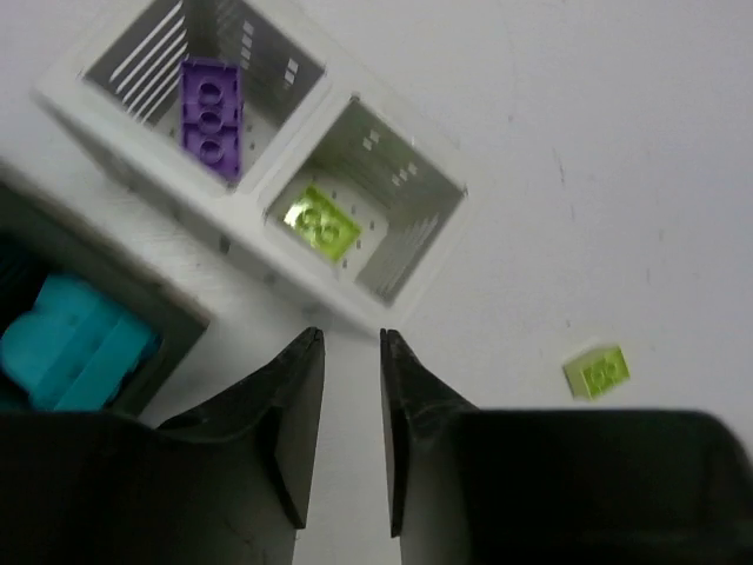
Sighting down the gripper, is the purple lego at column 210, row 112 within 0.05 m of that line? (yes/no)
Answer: No
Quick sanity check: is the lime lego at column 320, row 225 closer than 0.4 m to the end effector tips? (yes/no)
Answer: Yes
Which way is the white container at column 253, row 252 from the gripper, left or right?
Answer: Left
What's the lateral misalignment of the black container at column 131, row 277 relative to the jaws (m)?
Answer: 0.094 m left
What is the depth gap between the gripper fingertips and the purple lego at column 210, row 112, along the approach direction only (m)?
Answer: ~0.152 m
